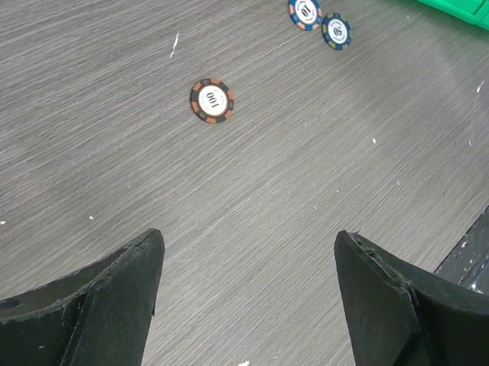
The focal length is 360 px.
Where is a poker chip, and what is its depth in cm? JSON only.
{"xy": [211, 94], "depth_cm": 31.7}
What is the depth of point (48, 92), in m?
0.26
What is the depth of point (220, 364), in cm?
31.7
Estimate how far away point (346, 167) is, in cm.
39.1
